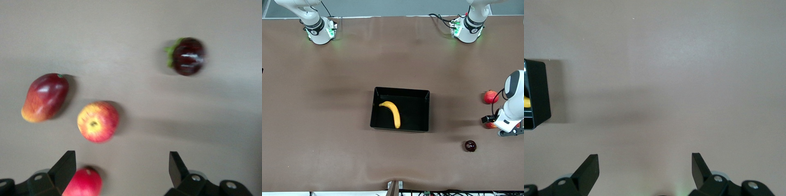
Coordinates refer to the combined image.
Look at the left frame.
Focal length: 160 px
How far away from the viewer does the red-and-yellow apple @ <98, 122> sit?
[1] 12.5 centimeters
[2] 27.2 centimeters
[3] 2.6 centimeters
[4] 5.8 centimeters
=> [2] 27.2 centimeters
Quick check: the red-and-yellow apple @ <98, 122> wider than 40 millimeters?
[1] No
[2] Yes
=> [2] Yes
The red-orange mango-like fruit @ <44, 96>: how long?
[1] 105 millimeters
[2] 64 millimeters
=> [1] 105 millimeters
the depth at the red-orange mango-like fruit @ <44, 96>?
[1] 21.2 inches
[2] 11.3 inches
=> [2] 11.3 inches
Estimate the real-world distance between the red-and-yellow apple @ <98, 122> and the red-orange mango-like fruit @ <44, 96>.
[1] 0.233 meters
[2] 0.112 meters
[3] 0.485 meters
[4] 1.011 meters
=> [2] 0.112 meters
